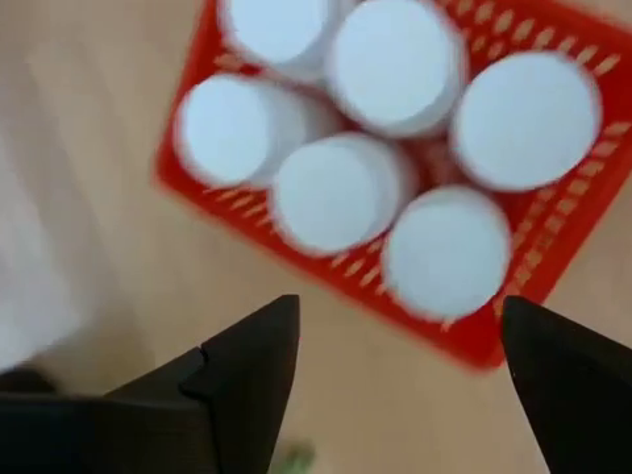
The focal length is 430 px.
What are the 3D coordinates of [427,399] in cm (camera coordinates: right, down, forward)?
(5.8, 8.5, 21.6)

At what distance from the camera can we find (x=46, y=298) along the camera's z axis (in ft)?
0.985

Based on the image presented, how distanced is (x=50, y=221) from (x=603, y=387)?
31.3 cm

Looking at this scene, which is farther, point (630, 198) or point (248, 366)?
point (630, 198)

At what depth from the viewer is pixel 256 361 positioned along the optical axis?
76 millimetres

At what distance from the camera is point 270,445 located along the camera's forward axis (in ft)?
0.284

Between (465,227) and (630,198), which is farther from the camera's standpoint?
(630,198)

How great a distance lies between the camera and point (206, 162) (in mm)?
155

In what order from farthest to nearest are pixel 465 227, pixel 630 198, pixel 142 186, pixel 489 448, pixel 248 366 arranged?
pixel 142 186 → pixel 489 448 → pixel 630 198 → pixel 465 227 → pixel 248 366

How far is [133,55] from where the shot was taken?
0.804 ft

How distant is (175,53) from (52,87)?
9.1cm

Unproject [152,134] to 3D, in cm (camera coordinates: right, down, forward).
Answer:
(-9.2, -5.8, 24.9)

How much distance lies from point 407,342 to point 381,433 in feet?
0.183

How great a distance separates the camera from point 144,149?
253 mm

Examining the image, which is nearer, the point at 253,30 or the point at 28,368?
the point at 253,30

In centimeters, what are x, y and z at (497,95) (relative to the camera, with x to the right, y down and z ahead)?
(5.2, -4.1, 11.9)

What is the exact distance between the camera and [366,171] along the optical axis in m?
0.136

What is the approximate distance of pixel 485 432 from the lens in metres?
0.208

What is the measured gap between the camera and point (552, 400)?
3.05 inches

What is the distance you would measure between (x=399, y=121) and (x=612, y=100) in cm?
6.9

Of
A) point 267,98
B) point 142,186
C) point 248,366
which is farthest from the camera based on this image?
point 142,186

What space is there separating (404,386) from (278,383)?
0.150 metres
